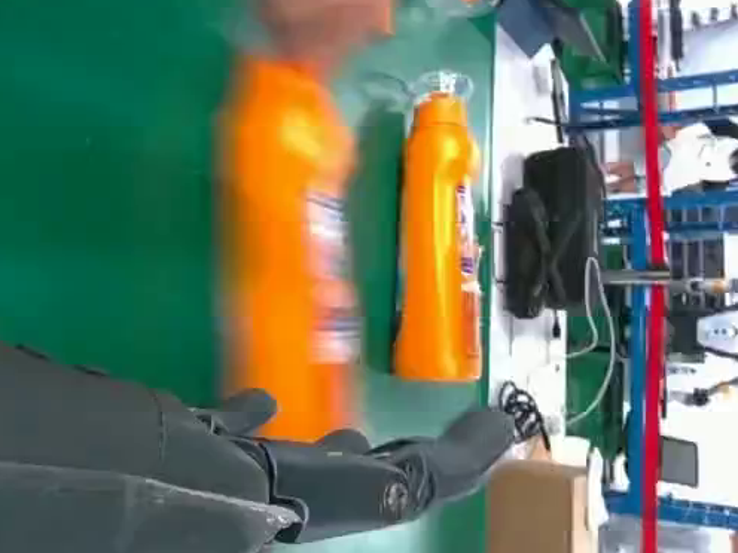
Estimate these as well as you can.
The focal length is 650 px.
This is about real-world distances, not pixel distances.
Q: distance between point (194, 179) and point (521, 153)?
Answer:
Approx. 0.773 m
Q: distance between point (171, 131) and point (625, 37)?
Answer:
Approx. 2.820 m
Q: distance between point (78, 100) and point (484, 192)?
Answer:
Approx. 0.623 m
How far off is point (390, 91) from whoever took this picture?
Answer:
Approx. 0.602 m
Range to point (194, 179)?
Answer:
Approx. 0.368 m
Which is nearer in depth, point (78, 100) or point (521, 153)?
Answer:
Point (78, 100)
